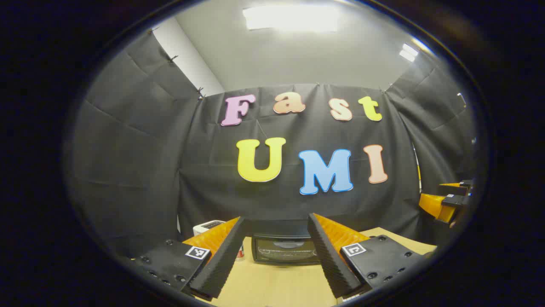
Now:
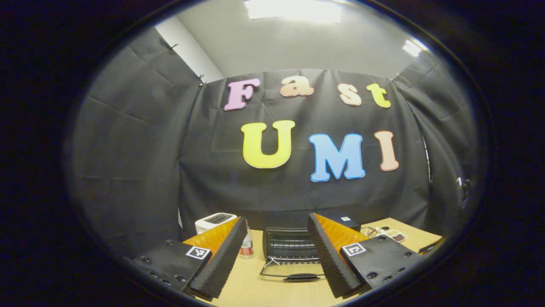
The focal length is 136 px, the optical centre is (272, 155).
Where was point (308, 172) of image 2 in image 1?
[298, 186]
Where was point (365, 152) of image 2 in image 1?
[353, 166]
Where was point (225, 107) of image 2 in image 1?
[222, 123]
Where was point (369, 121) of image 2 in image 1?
[359, 135]
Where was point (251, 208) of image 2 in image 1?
[244, 217]
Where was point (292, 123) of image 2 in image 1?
[283, 140]
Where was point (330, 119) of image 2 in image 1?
[320, 135]
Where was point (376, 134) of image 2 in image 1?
[365, 149]
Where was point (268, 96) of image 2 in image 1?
[262, 112]
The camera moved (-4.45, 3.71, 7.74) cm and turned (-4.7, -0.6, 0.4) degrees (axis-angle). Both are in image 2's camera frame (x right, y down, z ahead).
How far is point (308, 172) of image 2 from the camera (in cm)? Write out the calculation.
In image 1: (298, 186)
Lens distortion: small
With the camera's turn undone = (298, 186) rotated by (4.7, 0.6, -0.4) degrees = (299, 174)
Shift in x = 299 - 308 = -9 px, too small to triangulate
Depth: about 79.2 cm
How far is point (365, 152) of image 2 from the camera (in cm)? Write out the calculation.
In image 1: (353, 166)
Lens distortion: too large to triangulate
Depth: about 77.3 cm
